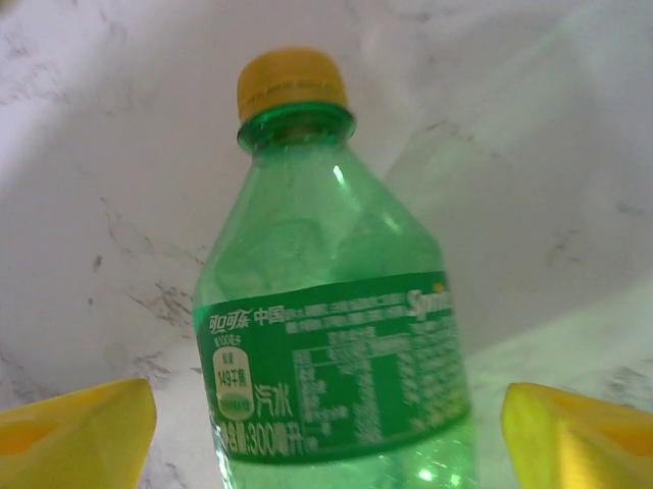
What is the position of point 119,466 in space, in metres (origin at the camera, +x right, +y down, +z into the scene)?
(-0.042, 0.044, 0.080)

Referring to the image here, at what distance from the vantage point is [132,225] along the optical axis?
0.164 m

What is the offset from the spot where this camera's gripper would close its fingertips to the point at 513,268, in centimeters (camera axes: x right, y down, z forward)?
(5.5, -3.0, 2.5)

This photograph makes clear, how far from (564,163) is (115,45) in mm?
186

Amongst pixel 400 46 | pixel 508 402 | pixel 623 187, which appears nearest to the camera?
pixel 508 402

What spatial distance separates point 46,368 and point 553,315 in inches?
7.71

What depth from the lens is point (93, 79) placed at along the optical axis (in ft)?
0.586

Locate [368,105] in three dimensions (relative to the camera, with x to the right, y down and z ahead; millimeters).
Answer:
(15, -49, 138)

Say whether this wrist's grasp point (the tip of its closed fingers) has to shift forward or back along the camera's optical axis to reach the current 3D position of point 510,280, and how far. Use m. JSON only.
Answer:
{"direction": "forward", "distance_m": 0.025}

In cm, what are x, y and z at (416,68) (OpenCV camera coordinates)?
(3.0, -6.0, 13.4)

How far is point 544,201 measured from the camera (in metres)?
0.118

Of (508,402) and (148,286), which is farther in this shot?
(148,286)

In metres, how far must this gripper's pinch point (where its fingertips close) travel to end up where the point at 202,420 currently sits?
0.074

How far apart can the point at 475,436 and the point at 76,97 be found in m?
0.211

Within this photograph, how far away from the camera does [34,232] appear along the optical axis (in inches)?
7.11

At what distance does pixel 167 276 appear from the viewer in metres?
0.156

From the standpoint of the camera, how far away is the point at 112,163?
170 millimetres

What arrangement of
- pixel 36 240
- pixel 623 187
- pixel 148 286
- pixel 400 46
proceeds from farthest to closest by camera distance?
pixel 36 240 > pixel 148 286 > pixel 400 46 > pixel 623 187

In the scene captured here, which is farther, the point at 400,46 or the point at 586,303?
the point at 400,46

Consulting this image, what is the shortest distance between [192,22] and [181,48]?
0.011 m

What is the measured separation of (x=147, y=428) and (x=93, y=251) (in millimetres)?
104

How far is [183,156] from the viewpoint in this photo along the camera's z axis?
159 mm

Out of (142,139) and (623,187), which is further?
(142,139)

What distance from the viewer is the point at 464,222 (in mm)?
124

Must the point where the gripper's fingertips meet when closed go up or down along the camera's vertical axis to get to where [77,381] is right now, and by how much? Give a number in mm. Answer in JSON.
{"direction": "down", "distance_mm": 19}

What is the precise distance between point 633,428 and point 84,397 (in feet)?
0.340

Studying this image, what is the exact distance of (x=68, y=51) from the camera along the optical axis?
0.607ft
